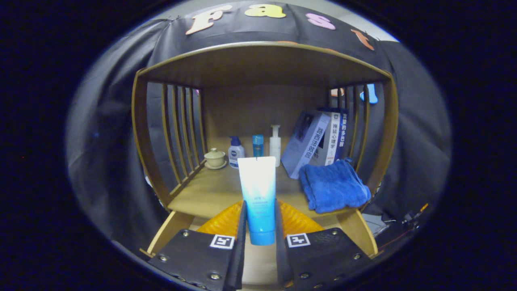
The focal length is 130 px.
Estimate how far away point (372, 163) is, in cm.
65.4
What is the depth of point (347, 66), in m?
0.17
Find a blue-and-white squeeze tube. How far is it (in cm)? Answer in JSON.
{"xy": [257, 194], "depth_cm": 12.8}
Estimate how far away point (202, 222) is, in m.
0.35
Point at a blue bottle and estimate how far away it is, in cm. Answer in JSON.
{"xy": [258, 145], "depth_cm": 48.0}
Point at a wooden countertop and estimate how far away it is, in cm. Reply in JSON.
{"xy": [210, 190], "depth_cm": 36.4}
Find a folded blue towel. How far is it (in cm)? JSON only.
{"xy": [333, 186], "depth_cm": 27.6}
